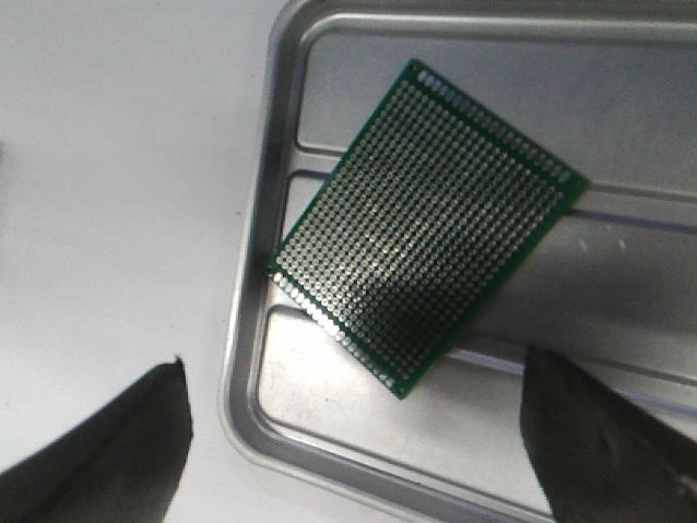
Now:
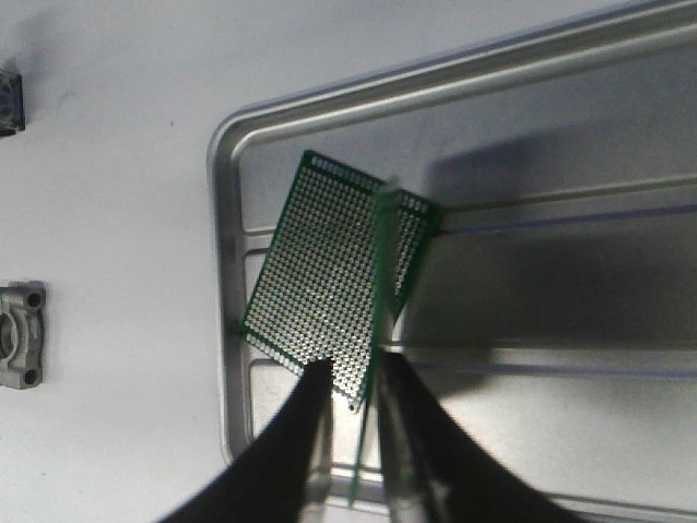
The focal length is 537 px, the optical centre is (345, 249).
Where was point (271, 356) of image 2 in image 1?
[303, 307]
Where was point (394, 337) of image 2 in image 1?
[477, 323]
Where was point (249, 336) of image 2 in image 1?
[279, 277]
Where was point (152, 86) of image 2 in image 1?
out of view
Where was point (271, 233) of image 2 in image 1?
[337, 155]
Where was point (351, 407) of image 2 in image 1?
[395, 390]
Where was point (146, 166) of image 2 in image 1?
[170, 22]
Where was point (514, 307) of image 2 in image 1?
[648, 325]
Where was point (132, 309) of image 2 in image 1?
[118, 204]
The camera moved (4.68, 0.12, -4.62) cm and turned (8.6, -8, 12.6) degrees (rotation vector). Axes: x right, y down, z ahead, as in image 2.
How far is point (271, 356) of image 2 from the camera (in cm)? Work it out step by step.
In image 1: (303, 307)
Lens distortion: small
Corrected for the turn = (303, 307) rotated by (-8.6, 8, -12.6) degrees = (401, 390)
Disparity in x = 401 − 271 = 130 px
Pixels from centre = 401 − 345 = 56 px
Depth = (focal length × move right − pixels from centre × move ahead) / disparity = (537 × 4.68 − 56 × (-4.62)) / 130 = (2513.16 − (-258.72)) / 130 = 2771.88 / 130 = 21.3 cm
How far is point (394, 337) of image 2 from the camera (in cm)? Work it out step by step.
In image 1: (477, 323)
Lens distortion: small
Corrected for the turn = (477, 323) rotated by (-8.6, 8, -12.6) degrees = (588, 371)
Disparity in x = 588 − 394 = 194 px
Pixels from centre = 588 − 345 = 243 px
Depth = (focal length × move right − pixels from centre × move ahead) / disparity = (537 × 4.68 − 243 × (-4.62)) / 194 = (2513.16 − (-1122.66)) / 194 = 3635.82 / 194 = 18.7 cm
